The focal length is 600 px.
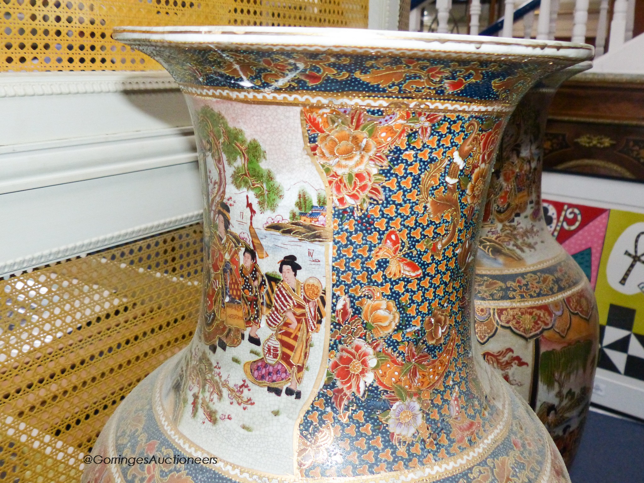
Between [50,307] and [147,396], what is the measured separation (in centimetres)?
32

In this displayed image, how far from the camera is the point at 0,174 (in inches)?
34.6

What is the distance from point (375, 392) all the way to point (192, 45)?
1.38 ft

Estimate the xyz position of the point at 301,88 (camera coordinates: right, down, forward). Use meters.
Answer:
(-0.02, -0.15, 0.59)

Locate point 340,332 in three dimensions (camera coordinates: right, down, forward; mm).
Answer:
(21, 101, 665)

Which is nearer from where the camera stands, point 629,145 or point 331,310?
point 331,310

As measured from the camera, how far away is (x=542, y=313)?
1245 mm

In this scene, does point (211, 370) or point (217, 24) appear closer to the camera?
point (211, 370)

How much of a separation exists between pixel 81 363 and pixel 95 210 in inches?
11.4

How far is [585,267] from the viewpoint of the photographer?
7.77ft

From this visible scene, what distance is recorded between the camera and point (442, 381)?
2.36ft

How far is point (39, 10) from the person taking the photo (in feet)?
3.10

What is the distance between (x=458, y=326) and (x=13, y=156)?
690 millimetres

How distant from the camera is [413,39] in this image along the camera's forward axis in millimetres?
528

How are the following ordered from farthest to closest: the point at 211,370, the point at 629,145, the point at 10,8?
the point at 629,145 → the point at 10,8 → the point at 211,370

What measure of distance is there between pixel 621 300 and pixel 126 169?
1973 mm

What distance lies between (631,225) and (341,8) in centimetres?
141

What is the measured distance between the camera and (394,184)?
2.07 feet

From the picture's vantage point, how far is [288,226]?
65 cm

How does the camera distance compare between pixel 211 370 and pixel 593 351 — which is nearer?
pixel 211 370

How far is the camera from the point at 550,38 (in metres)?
2.74

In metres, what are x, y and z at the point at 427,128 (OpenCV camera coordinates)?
(0.11, -0.12, 0.62)

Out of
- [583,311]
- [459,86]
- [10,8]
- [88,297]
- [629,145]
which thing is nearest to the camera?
[459,86]
